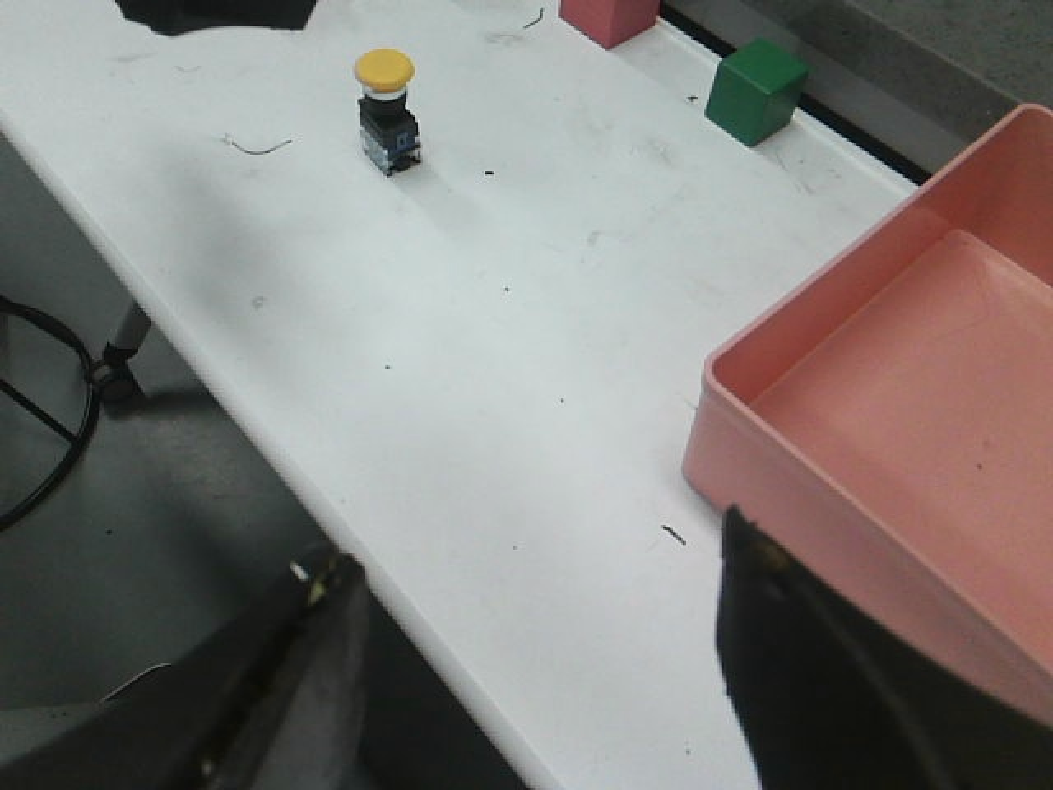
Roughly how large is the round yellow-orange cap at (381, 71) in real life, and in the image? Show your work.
Physical span: about 3.6 cm
Endpoints: (356, 71), (413, 71)
Span in the image = 413 - 356 = 57 px
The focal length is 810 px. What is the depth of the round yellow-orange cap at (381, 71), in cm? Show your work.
Distance from the camera = focal length * physical span / span in the image = 810 * 3.6 / 57 = 51.2 cm
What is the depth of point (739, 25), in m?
0.647
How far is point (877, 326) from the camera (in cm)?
52.0
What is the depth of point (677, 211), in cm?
57.4
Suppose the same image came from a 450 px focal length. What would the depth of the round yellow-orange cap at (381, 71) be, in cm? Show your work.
Distance from the camera = focal length * physical span / span in the image = 450 * 3.6 / 57 = 28.4 cm
